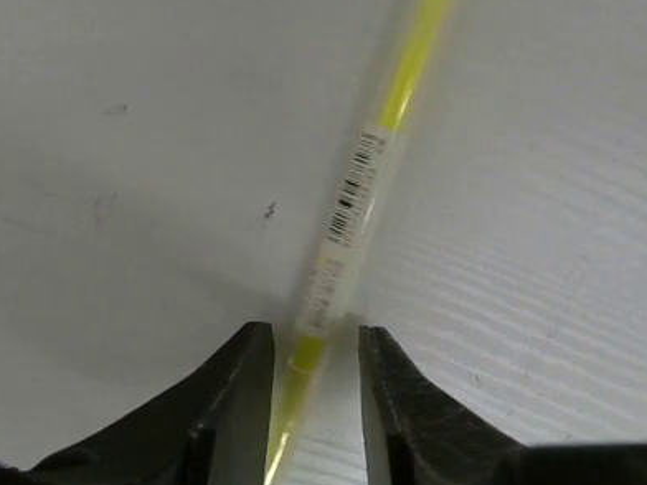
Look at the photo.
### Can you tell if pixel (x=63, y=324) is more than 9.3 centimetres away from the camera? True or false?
true

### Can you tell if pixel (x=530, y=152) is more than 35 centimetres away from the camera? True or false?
false

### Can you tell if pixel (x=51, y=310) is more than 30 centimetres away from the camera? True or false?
false

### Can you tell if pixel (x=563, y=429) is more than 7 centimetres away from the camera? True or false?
true

